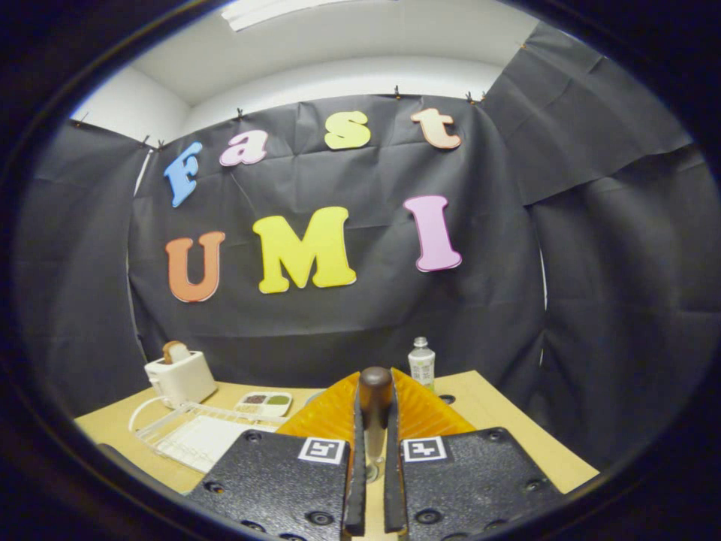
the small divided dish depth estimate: 21.5 in
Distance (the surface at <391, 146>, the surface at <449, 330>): 34.3 in
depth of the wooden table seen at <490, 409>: 15.9 in
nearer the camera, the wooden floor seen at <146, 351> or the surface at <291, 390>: Not visible
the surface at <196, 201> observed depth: 31.7 in
